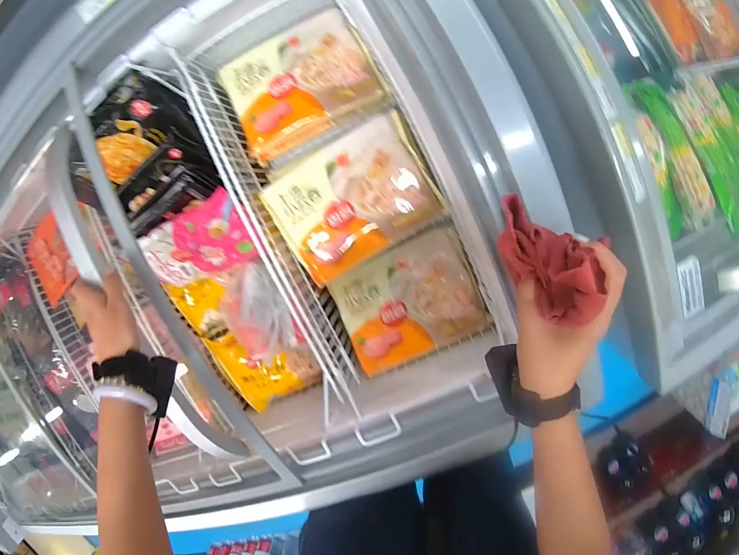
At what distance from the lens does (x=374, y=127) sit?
55.9 cm

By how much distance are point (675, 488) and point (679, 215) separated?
1003mm

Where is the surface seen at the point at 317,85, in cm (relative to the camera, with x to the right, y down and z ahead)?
(-8.4, -30.9, 55.2)

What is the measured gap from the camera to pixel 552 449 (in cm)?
28.3

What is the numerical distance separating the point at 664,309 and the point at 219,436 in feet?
1.877

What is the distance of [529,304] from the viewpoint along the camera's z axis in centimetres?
28.6

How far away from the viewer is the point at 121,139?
0.488 metres

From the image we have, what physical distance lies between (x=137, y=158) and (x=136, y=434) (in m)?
0.465

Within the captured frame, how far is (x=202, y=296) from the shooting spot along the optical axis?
26.97 inches

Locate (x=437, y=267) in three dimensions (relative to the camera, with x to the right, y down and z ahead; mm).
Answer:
(115, -17, 645)

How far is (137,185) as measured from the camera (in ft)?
1.812

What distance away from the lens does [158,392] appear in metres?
0.356

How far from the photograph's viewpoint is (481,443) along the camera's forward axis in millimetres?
432

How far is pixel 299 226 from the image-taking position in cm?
59.5

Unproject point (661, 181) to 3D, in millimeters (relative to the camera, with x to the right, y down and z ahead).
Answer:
(406, -143, 406)

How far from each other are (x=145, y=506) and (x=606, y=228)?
554 millimetres

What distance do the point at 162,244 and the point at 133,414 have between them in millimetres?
353

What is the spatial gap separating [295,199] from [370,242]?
13.8 cm
